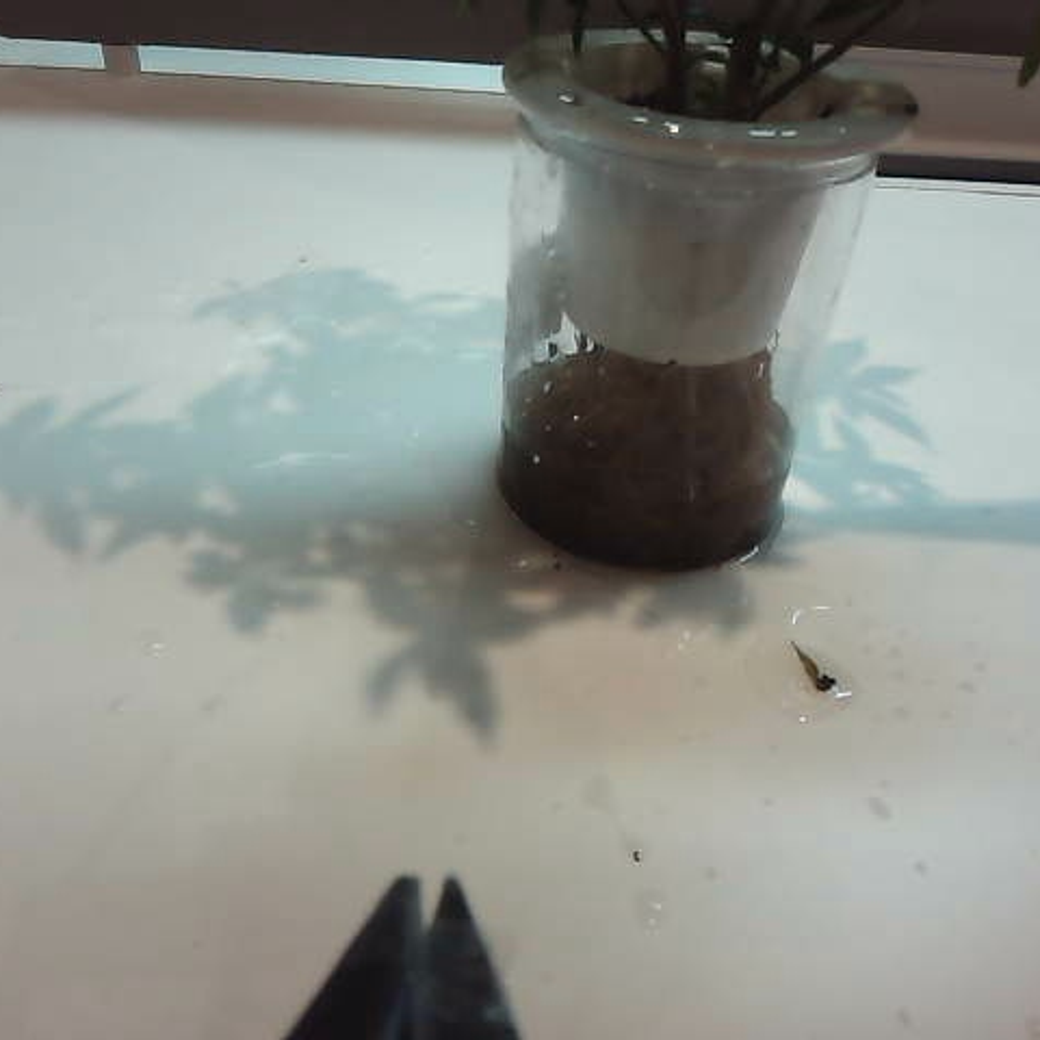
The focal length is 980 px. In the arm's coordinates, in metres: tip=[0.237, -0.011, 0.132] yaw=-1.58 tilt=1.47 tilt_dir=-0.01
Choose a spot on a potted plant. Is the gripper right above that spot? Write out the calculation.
Potted plant: at (679, 326)
Where the gripper would land: below the image
Error right in the image ≈ 0.051 m
Error up in the image ≈ 0.199 m
Image right, in the arm's axes = (cos(yaw), sin(yaw)) = (cos(-1.58), sin(-1.58)) = (-0.009, -1.000)
Image up, in the arm's axes = (-sin(yaw), cos(yaw)) = (1.000, -0.009)
Move = error right × image right + error up × image up = 0.051 × (-0.009, -1.000) + 0.199 × (1.000, -0.009) = (0.199, -0.053) m
Target = tip + move = (0.237, -0.011) + (0.199, -0.053) = (0.436, -0.064) m
Distance to move = √(0.199² + (-0.053)²) = 0.206 m
Lined up (within 0.02 m)? 0.206 ≥ 0.02, so no
